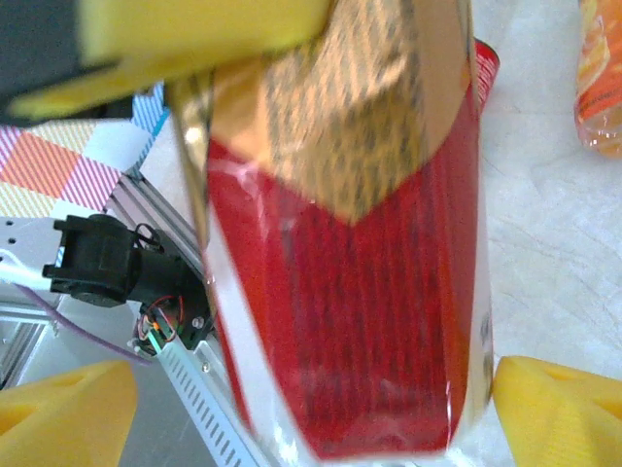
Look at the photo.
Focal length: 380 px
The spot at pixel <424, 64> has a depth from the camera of 6.4 cm.
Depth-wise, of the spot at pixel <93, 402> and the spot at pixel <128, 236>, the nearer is the spot at pixel <93, 402>.
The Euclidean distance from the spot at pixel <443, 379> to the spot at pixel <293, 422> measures 3.3 cm.
